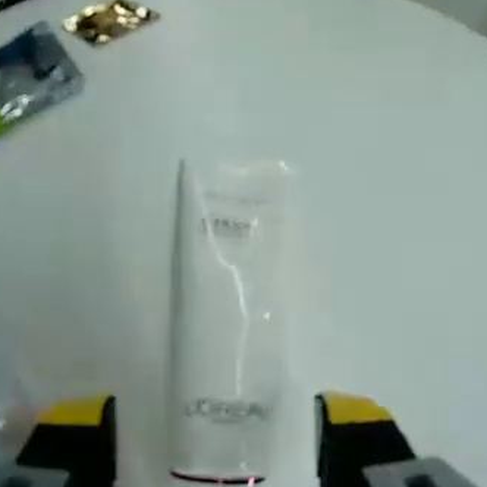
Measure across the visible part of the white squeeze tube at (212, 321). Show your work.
Physical size ≈ 5.4 cm
Edge pixels: (172, 321), (282, 323)
Size in pixels = √((282 − 172)² + (323 − 321)²) = 110 px
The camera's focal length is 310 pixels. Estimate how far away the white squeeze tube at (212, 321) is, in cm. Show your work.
Distance from the camera = focal length × physical size / size in pixels = 310 × 5.4 / 110 = 15.2 cm
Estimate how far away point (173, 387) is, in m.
0.14
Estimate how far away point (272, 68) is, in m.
0.18
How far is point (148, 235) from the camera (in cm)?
15.0
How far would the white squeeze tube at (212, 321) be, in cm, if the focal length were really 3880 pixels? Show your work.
Distance from the camera = focal length × physical size / size in pixels = 3880 × 5.4 / 110 = 190.5 cm
